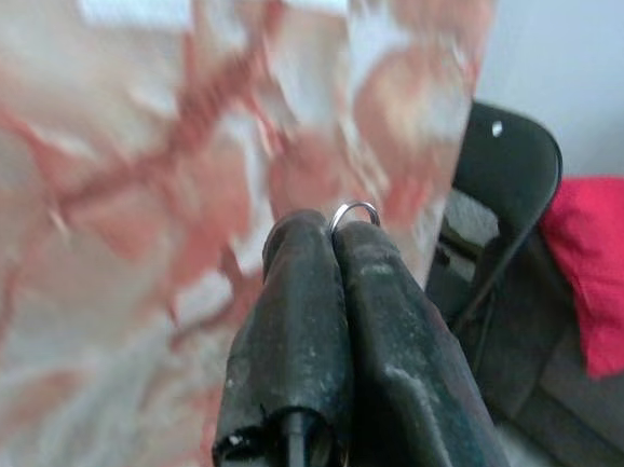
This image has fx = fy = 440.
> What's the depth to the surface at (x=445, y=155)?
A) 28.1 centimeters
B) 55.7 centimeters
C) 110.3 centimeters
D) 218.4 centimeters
A) 28.1 centimeters
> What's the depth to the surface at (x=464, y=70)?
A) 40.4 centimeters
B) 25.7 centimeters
B) 25.7 centimeters
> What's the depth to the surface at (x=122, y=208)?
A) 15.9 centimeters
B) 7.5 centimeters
A) 15.9 centimeters
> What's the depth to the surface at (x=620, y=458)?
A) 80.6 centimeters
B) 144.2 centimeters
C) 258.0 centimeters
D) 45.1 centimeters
A) 80.6 centimeters
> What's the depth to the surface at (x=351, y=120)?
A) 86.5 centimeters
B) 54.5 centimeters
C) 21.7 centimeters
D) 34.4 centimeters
C) 21.7 centimeters
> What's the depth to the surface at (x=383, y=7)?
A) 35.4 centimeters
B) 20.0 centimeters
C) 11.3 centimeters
B) 20.0 centimeters
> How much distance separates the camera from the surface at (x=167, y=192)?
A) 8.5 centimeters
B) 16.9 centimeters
B) 16.9 centimeters
